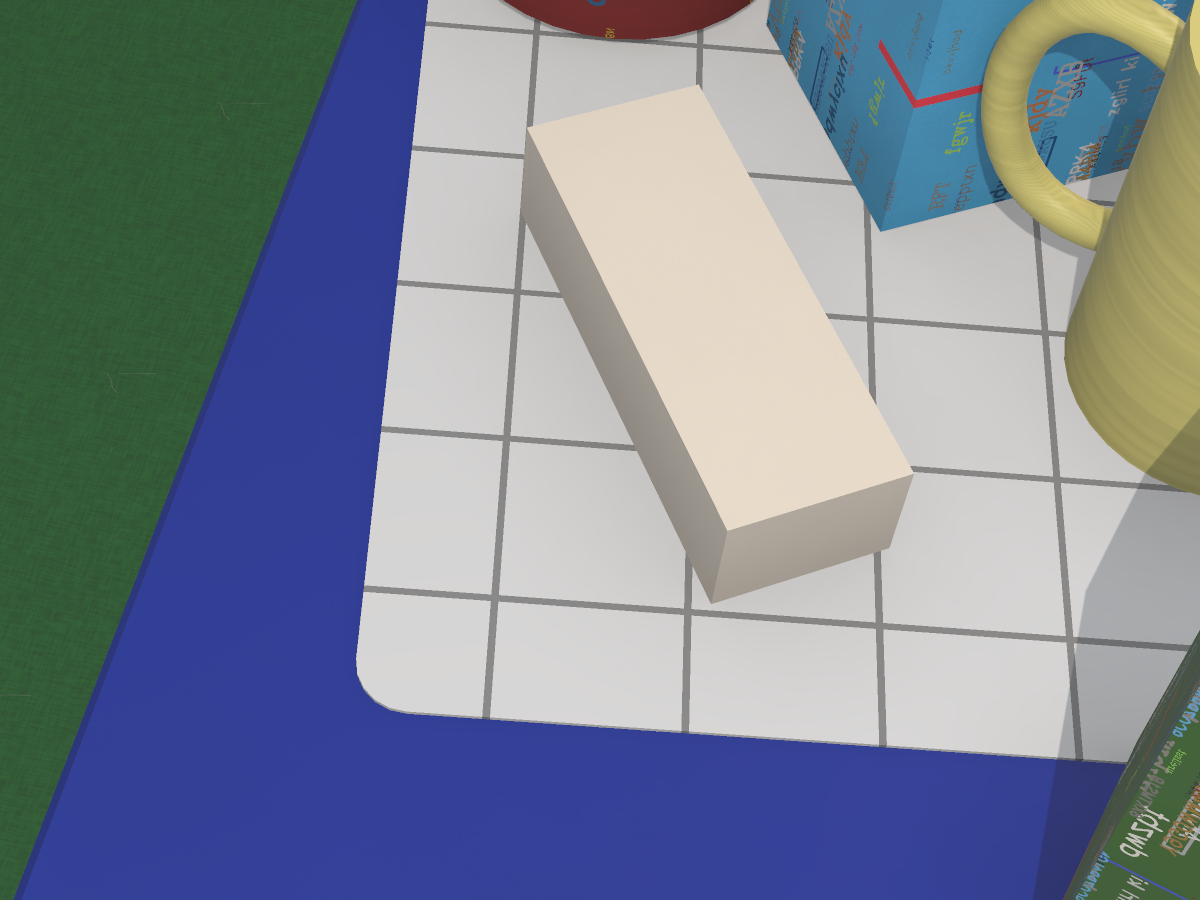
> How far away does the block at pixel column 711, row 344 sit from the point where this was shot (centimetres)? Don't use digits.
fifty centimetres
> How far away does the surface at column 719, row 469 sit from the point where this was shot (centimetres)? Don't use digits.
forty-nine centimetres
> How far away does the surface at column 498, row 894 sit from the point where this was shot (centimetres)? Don't use digits.
forty-six centimetres
> How far away does the surface at column 1198, row 95 sit from the point where this was shot (centimetres)? Don't use digits.
forty-six centimetres
> How far away does the surface at column 740, row 703 sit from the point where this was shot (centimetres)? Don't use digits.
forty-nine centimetres
